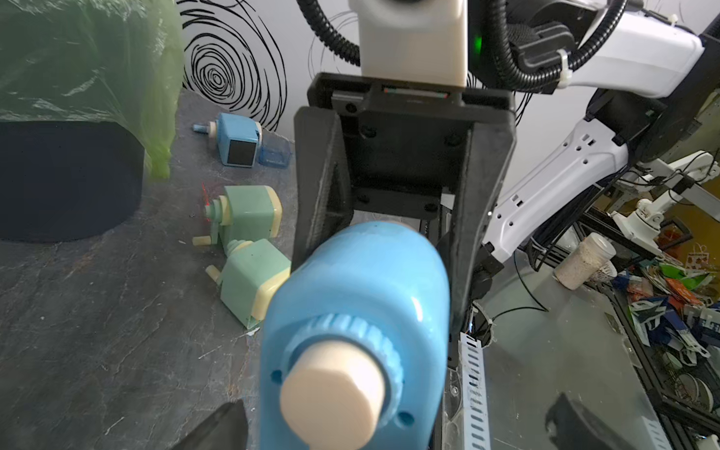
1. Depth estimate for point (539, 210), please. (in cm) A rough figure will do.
Maybe 40 cm.
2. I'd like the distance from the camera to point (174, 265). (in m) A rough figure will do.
0.43 m, roughly.
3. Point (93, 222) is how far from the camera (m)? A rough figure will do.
Roughly 0.40 m from the viewpoint.
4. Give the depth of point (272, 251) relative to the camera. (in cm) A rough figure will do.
That's 39 cm.
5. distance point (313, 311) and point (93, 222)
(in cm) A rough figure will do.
They're about 42 cm apart.
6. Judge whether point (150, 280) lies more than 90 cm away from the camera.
no
